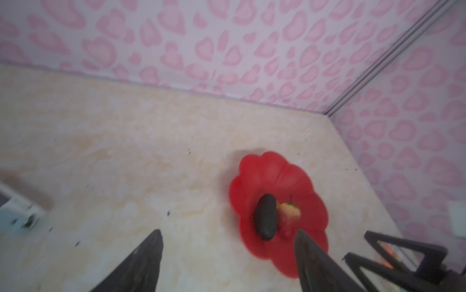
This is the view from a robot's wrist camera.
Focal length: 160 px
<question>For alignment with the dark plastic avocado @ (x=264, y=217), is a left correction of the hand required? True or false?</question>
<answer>False</answer>
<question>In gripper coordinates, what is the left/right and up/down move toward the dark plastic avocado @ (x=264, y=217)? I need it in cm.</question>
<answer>Move 8.1 cm right and 18.9 cm down.</answer>
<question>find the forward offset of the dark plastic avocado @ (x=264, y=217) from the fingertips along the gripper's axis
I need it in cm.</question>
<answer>17.9 cm.</answer>
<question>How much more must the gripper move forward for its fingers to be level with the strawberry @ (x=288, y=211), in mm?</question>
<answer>200 mm along the approach axis.</answer>
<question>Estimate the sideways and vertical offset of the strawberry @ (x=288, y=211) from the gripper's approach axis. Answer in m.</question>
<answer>Shift 0.140 m right and 0.197 m down.</answer>
